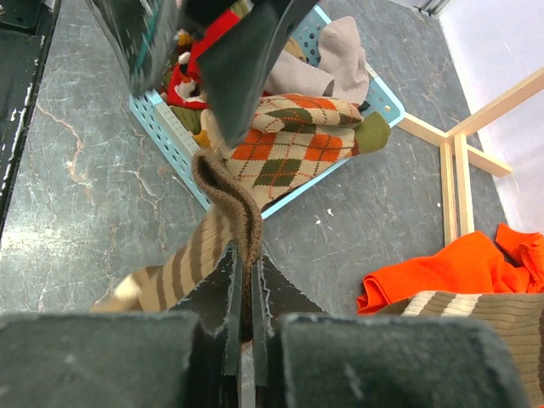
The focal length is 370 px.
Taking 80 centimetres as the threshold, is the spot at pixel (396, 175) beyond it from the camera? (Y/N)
N
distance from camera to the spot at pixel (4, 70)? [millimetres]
367 millimetres
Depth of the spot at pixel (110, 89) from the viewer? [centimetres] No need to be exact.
41 centimetres
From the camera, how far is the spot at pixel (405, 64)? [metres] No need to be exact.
0.69 metres
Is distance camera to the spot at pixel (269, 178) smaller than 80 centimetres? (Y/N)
Y
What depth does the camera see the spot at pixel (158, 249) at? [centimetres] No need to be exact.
36 centimetres
